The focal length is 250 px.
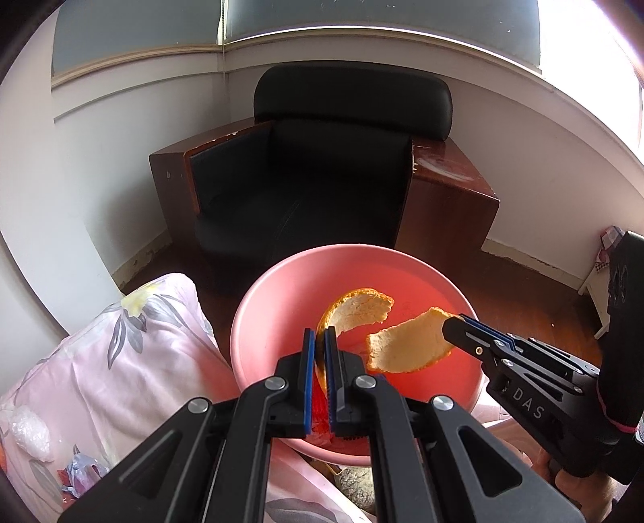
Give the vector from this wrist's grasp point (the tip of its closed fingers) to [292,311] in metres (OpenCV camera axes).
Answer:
(-0.032, 0.009, 0.148)

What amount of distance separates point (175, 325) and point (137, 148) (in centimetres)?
101.6

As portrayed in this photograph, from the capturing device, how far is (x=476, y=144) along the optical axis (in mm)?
820

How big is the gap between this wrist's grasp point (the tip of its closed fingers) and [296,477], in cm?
12.4

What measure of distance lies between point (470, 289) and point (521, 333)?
31.3 cm

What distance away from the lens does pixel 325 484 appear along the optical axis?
195mm

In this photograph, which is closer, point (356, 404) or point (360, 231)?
point (356, 404)

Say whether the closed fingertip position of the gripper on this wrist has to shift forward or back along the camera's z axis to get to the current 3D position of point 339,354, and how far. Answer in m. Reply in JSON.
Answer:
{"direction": "back", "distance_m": 0.031}

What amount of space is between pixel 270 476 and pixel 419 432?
0.438 ft

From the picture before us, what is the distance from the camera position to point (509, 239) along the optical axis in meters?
1.044

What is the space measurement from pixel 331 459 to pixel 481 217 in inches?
17.55

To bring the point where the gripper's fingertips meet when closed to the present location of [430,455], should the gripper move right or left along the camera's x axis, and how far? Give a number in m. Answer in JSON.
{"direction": "right", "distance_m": 0.034}

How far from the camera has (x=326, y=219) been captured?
62.4 cm

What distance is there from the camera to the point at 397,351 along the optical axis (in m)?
0.181

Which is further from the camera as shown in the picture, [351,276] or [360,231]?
[360,231]

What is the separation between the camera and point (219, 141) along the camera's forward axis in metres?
0.621

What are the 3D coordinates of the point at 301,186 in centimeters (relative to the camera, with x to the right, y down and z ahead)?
(-6.1, -28.0, 76.8)

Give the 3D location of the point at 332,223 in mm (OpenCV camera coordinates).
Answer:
(30, -126, 615)

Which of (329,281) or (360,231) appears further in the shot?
(360,231)

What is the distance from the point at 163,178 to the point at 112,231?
48.4cm

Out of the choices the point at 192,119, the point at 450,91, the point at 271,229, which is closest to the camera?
the point at 271,229

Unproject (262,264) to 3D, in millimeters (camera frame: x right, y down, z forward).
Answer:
(-140, -22, 594)

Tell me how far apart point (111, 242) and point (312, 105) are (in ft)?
3.342

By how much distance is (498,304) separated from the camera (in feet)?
2.851

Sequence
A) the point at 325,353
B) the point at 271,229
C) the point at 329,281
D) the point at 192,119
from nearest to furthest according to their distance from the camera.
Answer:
the point at 325,353, the point at 329,281, the point at 271,229, the point at 192,119

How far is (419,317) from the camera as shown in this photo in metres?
0.180

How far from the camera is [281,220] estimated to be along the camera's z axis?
0.611 m
